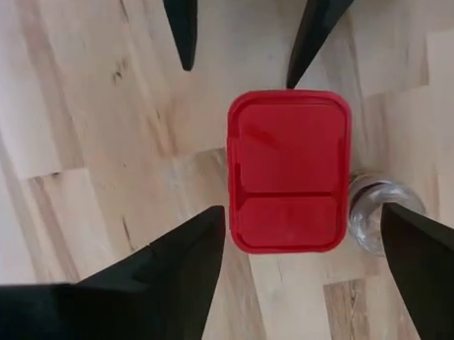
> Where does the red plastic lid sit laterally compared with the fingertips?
Left by 0.5 cm
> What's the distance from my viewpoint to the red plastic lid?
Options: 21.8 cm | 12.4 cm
12.4 cm
